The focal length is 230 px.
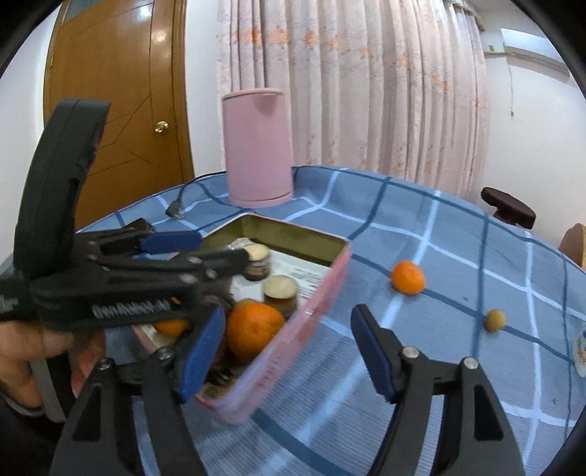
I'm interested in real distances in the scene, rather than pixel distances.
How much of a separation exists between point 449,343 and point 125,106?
4.267 ft

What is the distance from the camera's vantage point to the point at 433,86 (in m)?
1.017

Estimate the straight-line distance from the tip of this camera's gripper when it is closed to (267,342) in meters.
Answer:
0.032

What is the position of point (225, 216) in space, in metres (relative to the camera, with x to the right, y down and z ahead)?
(-0.111, -0.063, 0.397)

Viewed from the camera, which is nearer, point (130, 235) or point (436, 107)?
point (130, 235)

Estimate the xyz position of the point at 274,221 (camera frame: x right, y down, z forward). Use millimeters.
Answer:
(-14, -36, 275)

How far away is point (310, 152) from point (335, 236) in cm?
94.6

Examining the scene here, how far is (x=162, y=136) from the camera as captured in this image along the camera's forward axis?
0.862m

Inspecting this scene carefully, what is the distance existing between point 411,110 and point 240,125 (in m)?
1.327

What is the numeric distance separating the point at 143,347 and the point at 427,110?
1807mm

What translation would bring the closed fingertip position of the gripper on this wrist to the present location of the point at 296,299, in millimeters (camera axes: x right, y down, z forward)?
(8, 5, 63)

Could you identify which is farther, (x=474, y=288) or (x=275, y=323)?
(x=474, y=288)

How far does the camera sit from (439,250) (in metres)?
0.278

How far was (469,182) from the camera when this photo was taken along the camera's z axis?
160.1cm

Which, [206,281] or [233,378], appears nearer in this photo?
[206,281]

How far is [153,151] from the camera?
87.5cm

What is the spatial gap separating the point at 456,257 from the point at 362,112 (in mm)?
1096

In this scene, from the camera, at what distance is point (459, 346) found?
0.507ft

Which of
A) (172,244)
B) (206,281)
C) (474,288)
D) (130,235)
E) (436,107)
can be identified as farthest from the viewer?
(436,107)

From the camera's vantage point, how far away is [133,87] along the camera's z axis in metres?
0.654

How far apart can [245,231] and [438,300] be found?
26.1cm

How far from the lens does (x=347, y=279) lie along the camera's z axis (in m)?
0.248

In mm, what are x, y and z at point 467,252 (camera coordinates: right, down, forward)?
(280, 2, 264)

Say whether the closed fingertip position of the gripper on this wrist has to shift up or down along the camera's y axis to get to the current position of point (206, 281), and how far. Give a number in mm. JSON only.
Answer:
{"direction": "up", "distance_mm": 20}

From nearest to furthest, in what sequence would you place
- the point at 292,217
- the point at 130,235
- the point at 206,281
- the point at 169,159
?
1. the point at 206,281
2. the point at 130,235
3. the point at 292,217
4. the point at 169,159

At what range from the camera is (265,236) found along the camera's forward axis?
0.295 meters

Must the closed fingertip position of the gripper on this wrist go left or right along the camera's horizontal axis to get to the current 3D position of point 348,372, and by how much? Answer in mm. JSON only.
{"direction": "right", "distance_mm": 48}
